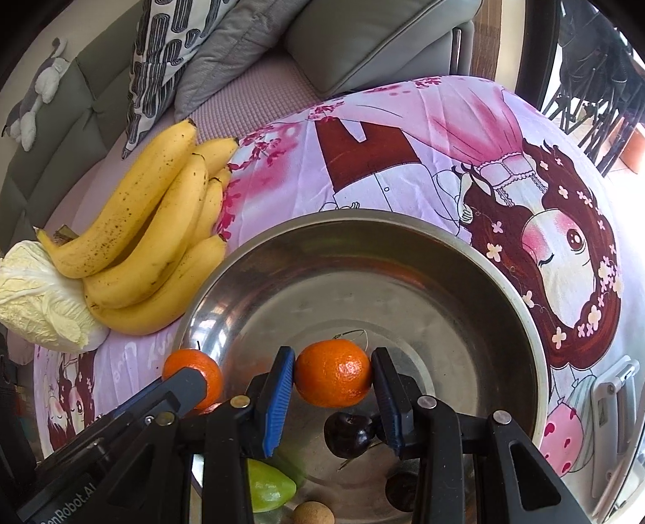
In this image, the depth of the spot at (398, 477) is roughly 10.3 cm.
Along the camera's viewing axis, the bowl located at (505, 292) is 11.0 cm out.
Measured point to point, the spot at (265, 335) and the bowl located at (505, 292) are 15.5 cm apart.
The spot at (210, 122) is at a depth of 33.7 cm.
